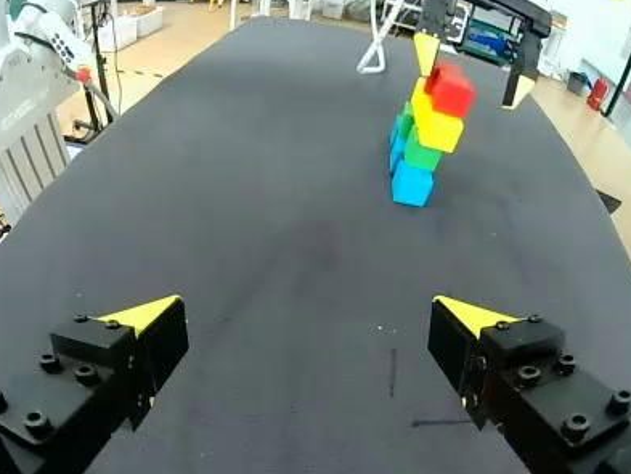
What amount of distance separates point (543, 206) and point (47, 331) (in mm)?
492

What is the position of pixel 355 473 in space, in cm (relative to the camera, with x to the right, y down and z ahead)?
(2.2, 13.8, 16.0)

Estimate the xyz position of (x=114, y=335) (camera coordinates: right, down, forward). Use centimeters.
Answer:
(-4.8, 2.5, 7.0)

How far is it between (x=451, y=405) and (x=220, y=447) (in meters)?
0.143

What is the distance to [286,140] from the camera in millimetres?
357

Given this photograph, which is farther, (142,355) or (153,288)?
(153,288)

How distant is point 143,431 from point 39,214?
221 millimetres

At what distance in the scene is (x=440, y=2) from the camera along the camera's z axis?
0.233 metres

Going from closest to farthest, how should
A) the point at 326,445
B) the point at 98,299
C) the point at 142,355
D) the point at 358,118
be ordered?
the point at 142,355 → the point at 326,445 → the point at 98,299 → the point at 358,118

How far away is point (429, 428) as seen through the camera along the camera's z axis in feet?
0.590

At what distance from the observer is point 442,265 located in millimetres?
267

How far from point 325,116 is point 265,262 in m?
0.230

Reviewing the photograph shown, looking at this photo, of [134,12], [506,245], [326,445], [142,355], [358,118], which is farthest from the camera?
[134,12]

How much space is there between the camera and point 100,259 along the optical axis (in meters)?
0.227

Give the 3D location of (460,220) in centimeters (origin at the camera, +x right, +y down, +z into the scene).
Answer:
(13.7, -1.2, 30.4)

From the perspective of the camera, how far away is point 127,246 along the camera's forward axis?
9.47 inches

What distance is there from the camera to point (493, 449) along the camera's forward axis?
168 millimetres

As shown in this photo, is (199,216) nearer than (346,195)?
Yes

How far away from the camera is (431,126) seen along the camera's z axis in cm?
26.3

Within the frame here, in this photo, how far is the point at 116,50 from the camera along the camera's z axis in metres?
2.336

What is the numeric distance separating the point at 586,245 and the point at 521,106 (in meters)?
0.361

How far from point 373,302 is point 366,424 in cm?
8.9

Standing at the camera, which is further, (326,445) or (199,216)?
(199,216)
